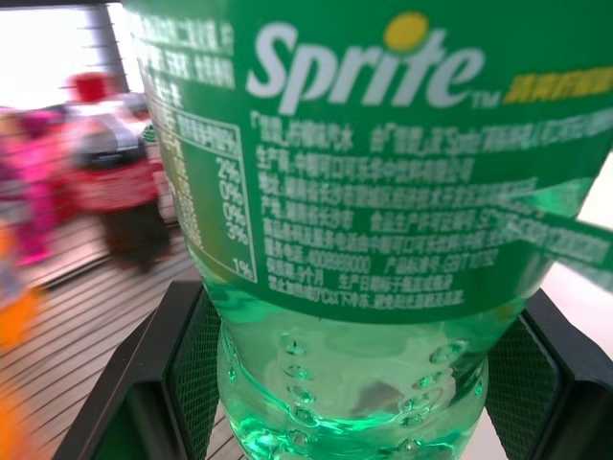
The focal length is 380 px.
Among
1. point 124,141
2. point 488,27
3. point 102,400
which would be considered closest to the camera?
point 488,27

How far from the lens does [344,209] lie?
0.151 ft

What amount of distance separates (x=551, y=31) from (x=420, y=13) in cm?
1.2

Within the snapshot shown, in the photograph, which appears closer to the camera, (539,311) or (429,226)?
(429,226)

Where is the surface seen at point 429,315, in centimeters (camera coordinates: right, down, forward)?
(1.8, 1.2, 5.4)

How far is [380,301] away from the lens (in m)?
0.053

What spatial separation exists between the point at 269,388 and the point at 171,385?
0.64 inches

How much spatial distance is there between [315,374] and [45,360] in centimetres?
28.9

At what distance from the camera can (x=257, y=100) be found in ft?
0.136

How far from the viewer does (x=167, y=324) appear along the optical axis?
0.218ft

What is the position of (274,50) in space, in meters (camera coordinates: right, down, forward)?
(-0.003, -0.018, 0.038)

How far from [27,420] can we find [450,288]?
0.922 ft

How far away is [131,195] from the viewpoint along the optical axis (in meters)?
0.291

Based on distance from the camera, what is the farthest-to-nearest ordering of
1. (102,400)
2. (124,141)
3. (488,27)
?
1. (124,141)
2. (102,400)
3. (488,27)

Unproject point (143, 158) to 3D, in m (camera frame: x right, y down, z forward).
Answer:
(-0.123, -0.056, 0.288)

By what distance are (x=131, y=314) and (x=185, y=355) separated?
10.94 inches

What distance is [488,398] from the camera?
7.6cm

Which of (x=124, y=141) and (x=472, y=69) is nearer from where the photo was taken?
(x=472, y=69)

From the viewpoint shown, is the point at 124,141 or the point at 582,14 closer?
the point at 582,14

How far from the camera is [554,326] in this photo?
6.5cm

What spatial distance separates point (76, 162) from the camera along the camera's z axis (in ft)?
0.916

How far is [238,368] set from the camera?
0.069 m
